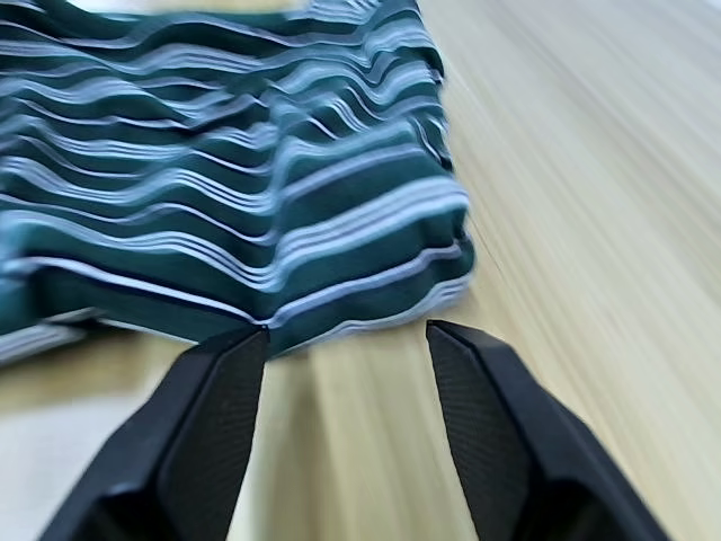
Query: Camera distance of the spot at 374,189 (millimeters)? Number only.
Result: 125
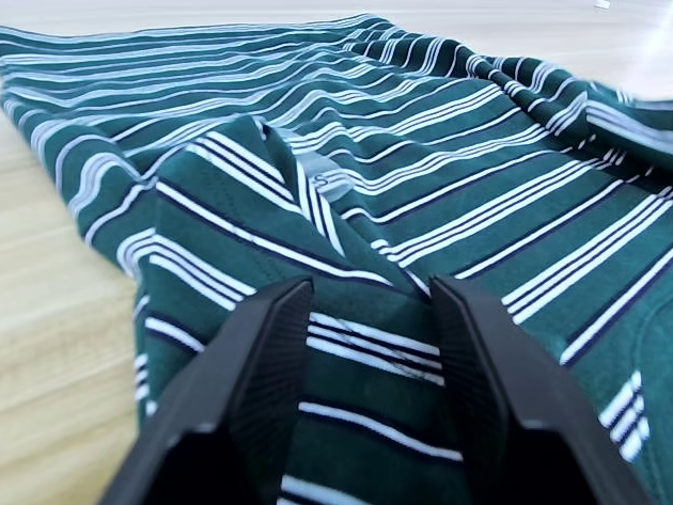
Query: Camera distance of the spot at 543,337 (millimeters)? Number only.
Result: 104
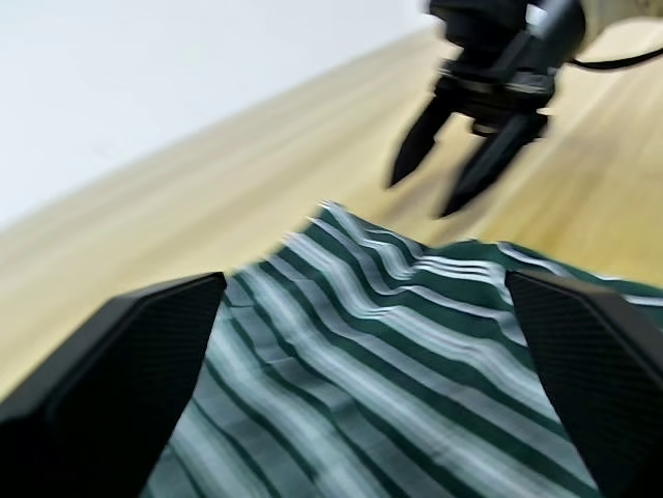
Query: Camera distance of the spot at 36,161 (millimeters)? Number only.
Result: 481
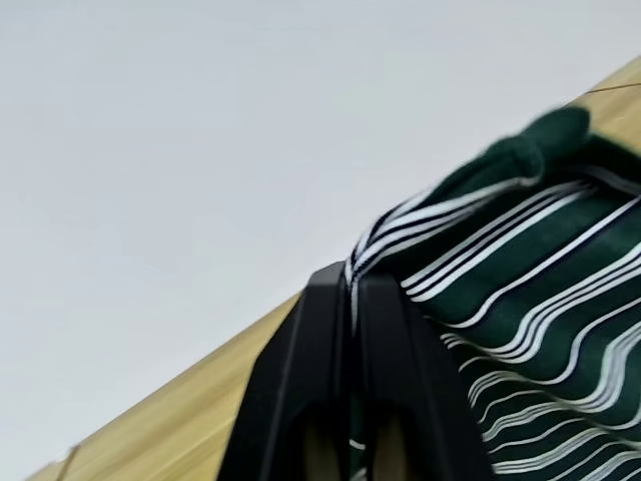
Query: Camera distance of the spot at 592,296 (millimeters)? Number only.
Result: 85
